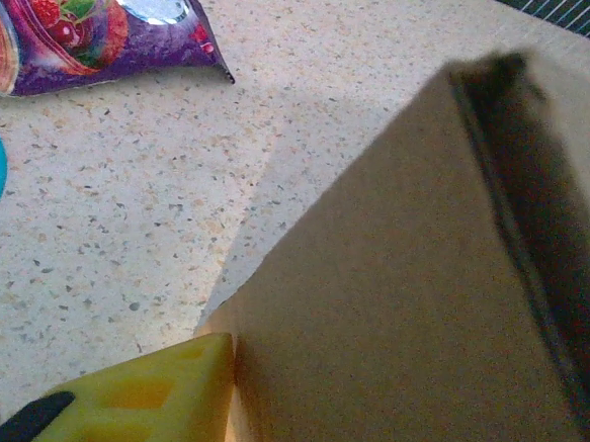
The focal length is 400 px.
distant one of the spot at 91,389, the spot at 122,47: the spot at 122,47
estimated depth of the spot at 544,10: 0.421 m
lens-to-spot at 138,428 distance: 0.058 m
